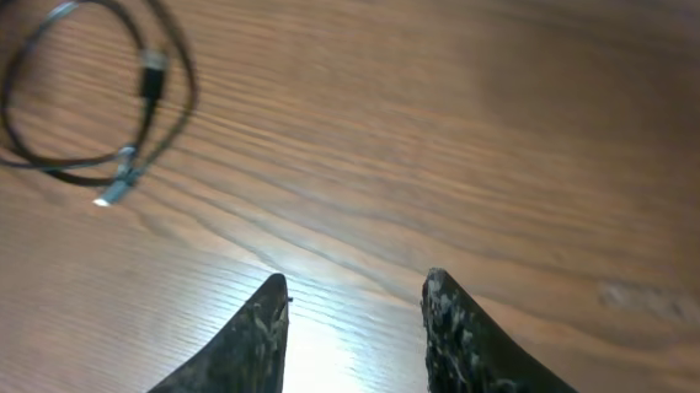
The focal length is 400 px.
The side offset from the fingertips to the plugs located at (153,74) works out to 5.6 inches left.
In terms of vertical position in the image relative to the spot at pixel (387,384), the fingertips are further up.
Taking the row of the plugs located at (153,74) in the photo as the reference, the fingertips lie below it.
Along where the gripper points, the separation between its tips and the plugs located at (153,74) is 8.4 inches.
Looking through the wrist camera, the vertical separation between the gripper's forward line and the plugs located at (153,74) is 0.6 inches up.
